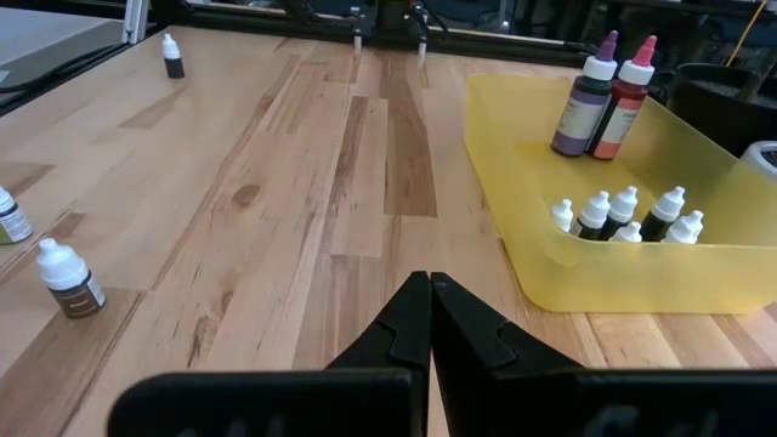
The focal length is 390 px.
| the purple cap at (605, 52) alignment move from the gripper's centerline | Right 187 mm, up 74 mm. |
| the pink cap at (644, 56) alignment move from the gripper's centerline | Right 228 mm, up 72 mm. |
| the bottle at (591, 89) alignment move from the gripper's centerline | Right 180 mm, up 42 mm. |
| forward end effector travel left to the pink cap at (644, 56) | 303 mm. |
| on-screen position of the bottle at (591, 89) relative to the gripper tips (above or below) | Above. |
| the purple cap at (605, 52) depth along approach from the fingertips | 297 mm. |
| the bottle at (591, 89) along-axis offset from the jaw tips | 297 mm. |
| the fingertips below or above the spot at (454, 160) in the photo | Below. |
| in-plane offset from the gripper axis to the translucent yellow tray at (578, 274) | Right 98 mm, down 54 mm. |
